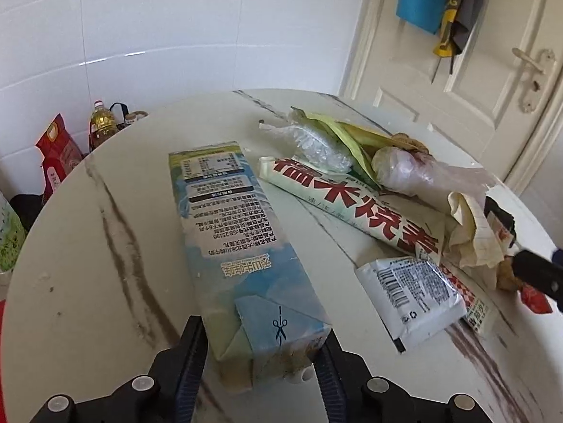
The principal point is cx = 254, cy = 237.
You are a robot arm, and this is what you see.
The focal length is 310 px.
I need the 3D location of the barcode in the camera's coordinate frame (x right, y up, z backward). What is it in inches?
3.2, -0.9, -6.7
